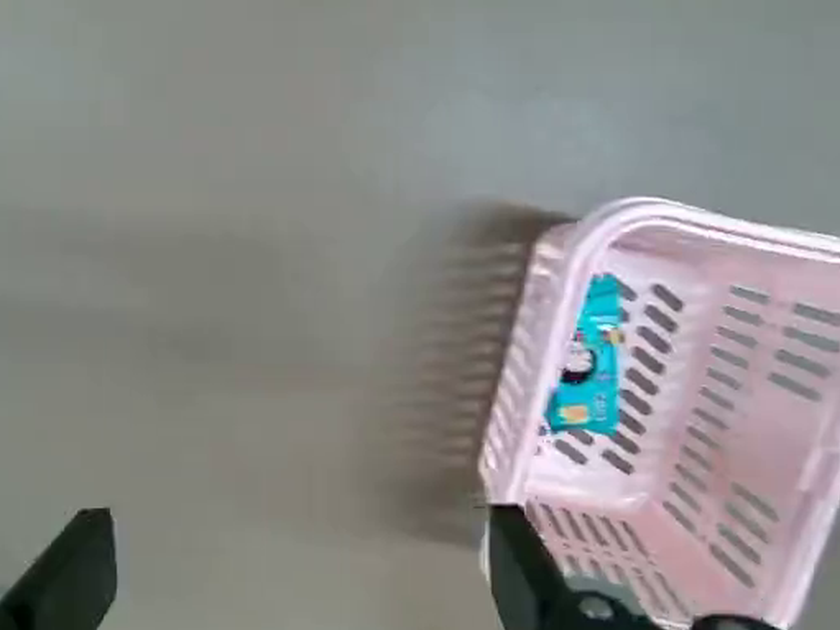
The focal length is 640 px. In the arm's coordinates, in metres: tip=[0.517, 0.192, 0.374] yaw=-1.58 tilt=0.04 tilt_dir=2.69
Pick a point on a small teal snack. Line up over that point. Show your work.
Small teal snack: at (586, 361)
Going straight down, the gripper lands at: (341, 286)
Gap right in the picture ≈ 0.189 m
Gap up in the picture ≈ -0.054 m
Picture right, in the arm's axes = (cos(yaw), sin(yaw)) = (cos(-1.58), sin(-1.58)) = (-0.009, -1.000)
Picture up, in the arm's axes = (-sin(yaw), cos(yaw)) = (1.000, -0.009)
Move = gap right × picture right + gap up × picture up = 0.189 × (-0.009, -1.000) + (-0.054) × (1.000, -0.009) = (-0.056, -0.189) m
Goal = tip + move = (0.517, 0.192) + (-0.056, -0.189) = (0.461, 0.003) m
Length of the move = √((-0.056)² + (-0.189)²) = 0.197 m
Lined up already (within 0.02 m)? 0.197 ≥ 0.02, so no
